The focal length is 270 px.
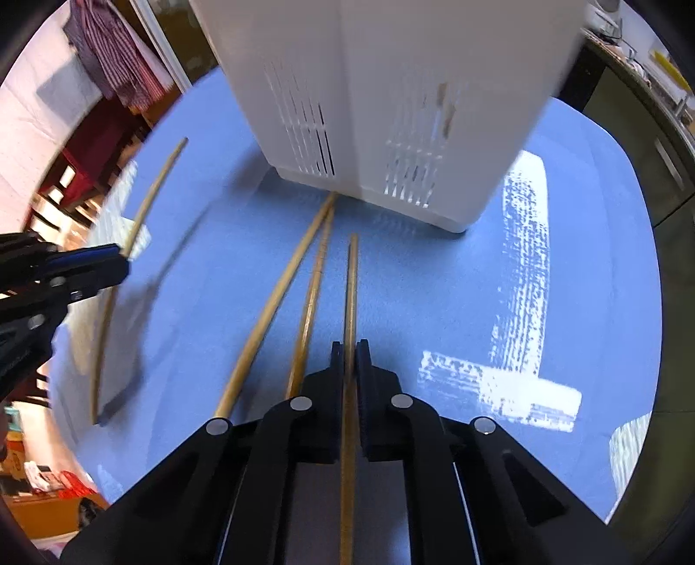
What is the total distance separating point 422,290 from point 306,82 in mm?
117

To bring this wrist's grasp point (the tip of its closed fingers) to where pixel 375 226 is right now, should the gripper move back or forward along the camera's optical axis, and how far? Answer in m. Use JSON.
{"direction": "forward", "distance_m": 0.026}

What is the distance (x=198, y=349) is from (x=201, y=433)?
0.312 ft

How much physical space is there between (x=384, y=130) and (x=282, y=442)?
11.5cm

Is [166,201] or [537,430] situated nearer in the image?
[537,430]

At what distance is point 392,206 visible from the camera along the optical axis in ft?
0.489

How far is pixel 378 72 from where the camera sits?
6.7 centimetres

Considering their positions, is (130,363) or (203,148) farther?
(203,148)

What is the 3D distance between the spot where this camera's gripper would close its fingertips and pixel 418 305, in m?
0.048

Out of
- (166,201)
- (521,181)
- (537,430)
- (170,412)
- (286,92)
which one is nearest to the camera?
(286,92)

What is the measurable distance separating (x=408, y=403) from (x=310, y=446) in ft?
0.108

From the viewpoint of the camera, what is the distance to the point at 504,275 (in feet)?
0.458

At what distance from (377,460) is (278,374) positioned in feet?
0.270

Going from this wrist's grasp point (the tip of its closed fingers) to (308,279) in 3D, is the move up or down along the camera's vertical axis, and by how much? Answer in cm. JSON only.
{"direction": "up", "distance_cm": 4.1}

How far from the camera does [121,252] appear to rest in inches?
4.50

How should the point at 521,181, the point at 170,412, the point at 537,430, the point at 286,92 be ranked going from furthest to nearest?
the point at 521,181, the point at 170,412, the point at 537,430, the point at 286,92

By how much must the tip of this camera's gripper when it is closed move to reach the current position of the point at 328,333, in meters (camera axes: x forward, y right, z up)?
(0.011, -0.010, 0.012)

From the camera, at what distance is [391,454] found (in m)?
0.066

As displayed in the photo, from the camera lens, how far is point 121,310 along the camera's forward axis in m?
0.158

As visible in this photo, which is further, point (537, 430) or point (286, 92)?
point (537, 430)

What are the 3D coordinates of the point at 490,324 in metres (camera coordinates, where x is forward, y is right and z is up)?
(0.132, 0.081, -0.021)

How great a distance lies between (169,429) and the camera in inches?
5.07

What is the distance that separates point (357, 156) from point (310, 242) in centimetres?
5.9

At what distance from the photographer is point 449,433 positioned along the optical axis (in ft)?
0.230

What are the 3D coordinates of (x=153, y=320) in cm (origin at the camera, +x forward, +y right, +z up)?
(15.2, -13.5, -2.4)

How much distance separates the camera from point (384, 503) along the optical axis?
0.358ft

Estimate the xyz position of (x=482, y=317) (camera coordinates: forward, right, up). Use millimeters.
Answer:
(134, 76, -17)
